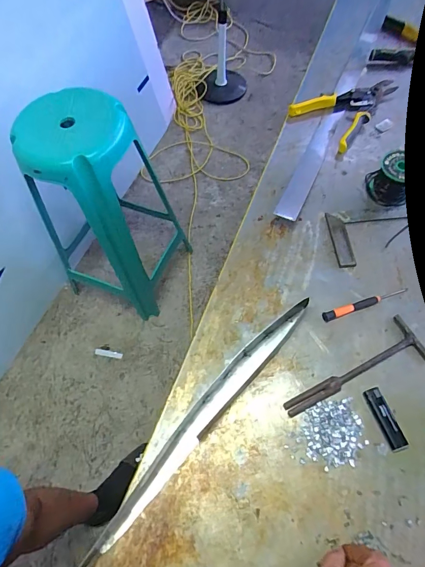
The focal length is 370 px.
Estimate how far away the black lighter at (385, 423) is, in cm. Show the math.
Opposite edges: (369, 389), (401, 449)
Actual span ≈ 9.3 cm
Span in pixels = √((401 - 369)² + (449 - 389)²) = 68 px
Depth = focal length × actual span / span in pixels = 370 × 9.3 / 68 = 50.6 cm
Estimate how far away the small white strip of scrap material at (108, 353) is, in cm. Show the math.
Opposite edges: (94, 350), (122, 356)
Actual span ≈ 10.4 cm
Span in pixels = √((122 - 94)² + (356 - 350)²) = 29 px
Depth = focal length × actual span / span in pixels = 370 × 10.4 / 29 = 132.7 cm
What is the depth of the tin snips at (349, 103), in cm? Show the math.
Opposite edges: (393, 82), (337, 151)
Actual span ≈ 18.9 cm
Span in pixels = √((393 - 337)² + (151 - 82)²) = 89 px
Depth = focal length × actual span / span in pixels = 370 × 18.9 / 89 = 78.6 cm
